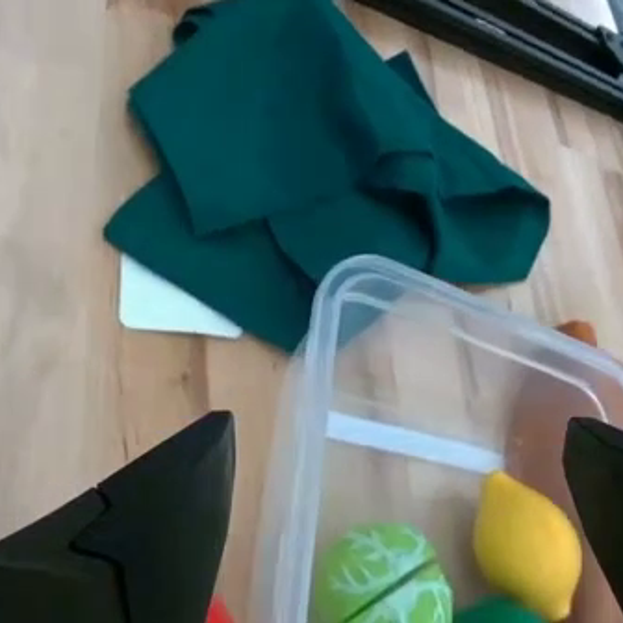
Query: To pick up the yellow lemon-shaped toy at (x=523, y=534), how wide is it across? Answer in a sentence.
Result: A gripper closing on the yellow lemon-shaped toy at (x=523, y=534) needs an opening of about 2 inches.
Query: From the camera's point of view, which is nearer: the yellow lemon-shaped toy at (x=523, y=534) or the green leafy-looking toy at (x=379, y=590)? Answer in a sentence.
Result: Of the green leafy-looking toy at (x=379, y=590) and the yellow lemon-shaped toy at (x=523, y=534), the one nearer the lens is the green leafy-looking toy.
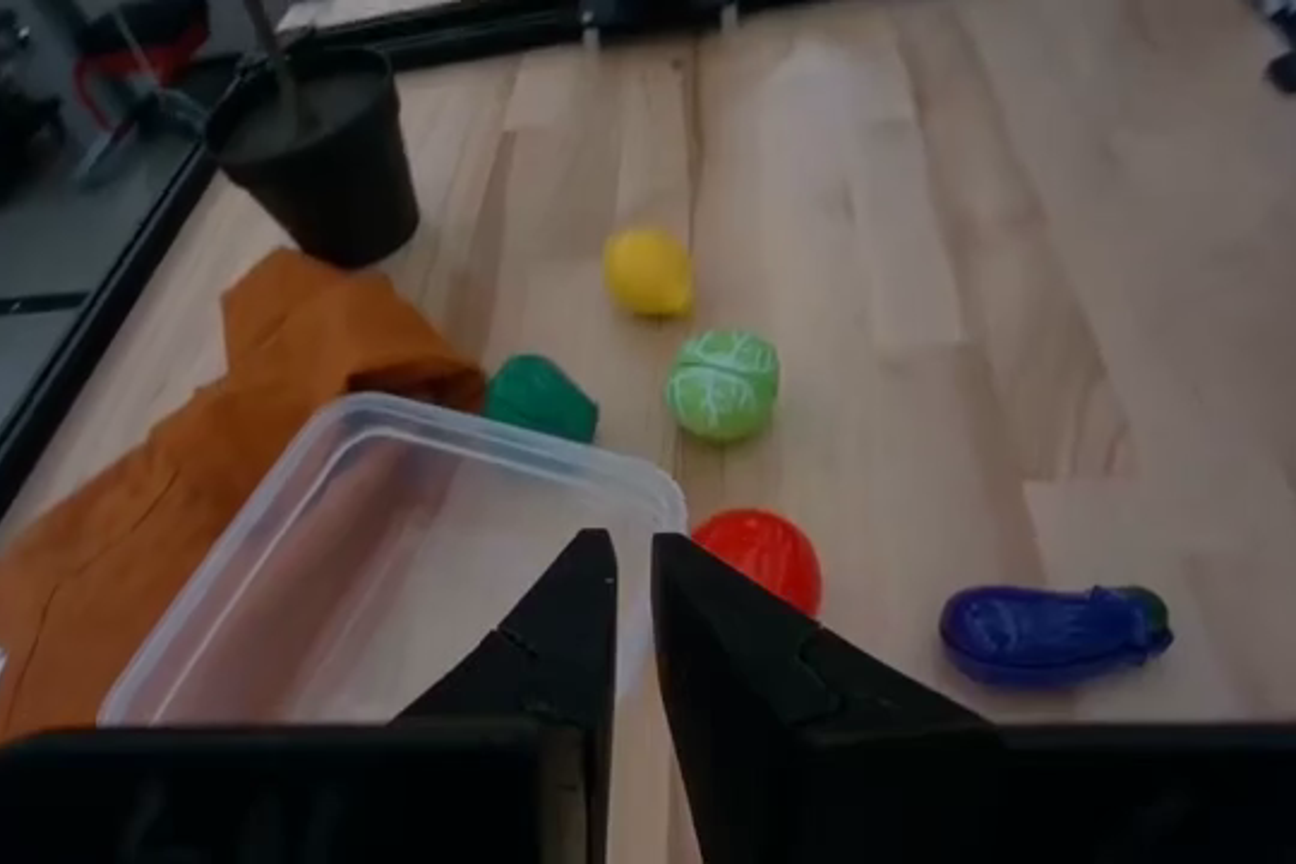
Query: From the camera's point of view, which is nearer: the red ball or the orange cloth? Answer in a sentence.
Result: Of the orange cloth and the red ball, the one nearer the lens is the red ball.
